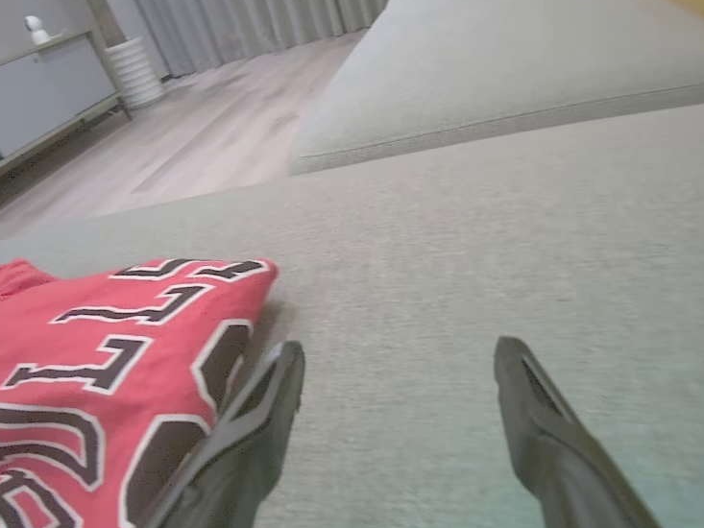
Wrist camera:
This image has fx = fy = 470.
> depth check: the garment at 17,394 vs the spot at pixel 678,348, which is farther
the garment at 17,394
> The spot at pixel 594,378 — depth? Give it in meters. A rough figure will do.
0.15 m
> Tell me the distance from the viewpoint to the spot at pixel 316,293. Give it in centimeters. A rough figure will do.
23 cm
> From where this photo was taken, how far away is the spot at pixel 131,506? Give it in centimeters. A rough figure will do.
14 cm
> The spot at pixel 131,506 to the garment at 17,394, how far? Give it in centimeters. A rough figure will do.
7 cm
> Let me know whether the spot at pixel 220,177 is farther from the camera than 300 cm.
no
